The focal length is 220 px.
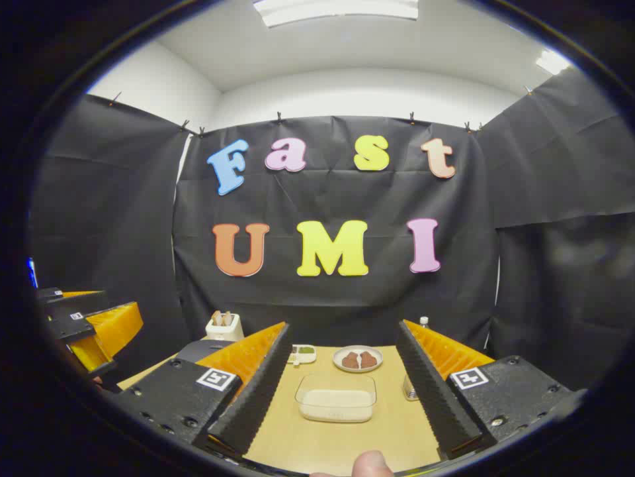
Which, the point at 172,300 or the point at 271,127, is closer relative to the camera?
the point at 172,300

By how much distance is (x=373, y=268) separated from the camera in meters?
1.03

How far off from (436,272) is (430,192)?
0.51 meters

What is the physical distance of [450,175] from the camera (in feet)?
3.40

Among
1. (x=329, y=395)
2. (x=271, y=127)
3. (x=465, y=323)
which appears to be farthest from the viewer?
(x=271, y=127)

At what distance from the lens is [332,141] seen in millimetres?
1114

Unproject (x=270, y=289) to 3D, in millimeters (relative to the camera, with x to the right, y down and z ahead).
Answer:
(-243, 291, 1045)

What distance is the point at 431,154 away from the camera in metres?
1.07

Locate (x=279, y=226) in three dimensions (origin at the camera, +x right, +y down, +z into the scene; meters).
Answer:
(-0.195, -0.071, 1.076)

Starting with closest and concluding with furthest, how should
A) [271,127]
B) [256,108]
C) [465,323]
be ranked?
[465,323] < [271,127] < [256,108]

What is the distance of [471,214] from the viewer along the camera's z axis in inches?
38.54

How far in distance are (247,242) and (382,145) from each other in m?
0.98

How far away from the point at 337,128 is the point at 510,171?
109.4 centimetres

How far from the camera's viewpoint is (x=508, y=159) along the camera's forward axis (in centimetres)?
77.8

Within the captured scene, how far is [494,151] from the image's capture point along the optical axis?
89.4 cm

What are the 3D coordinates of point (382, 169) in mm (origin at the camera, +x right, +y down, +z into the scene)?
(354, -440, 1087)

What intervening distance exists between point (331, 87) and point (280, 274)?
164.4cm

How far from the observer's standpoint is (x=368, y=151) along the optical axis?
1104 millimetres

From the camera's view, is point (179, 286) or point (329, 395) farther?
point (179, 286)

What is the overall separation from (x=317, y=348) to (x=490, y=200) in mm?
1353

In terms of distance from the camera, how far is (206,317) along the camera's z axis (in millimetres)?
955

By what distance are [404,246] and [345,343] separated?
66.0 centimetres
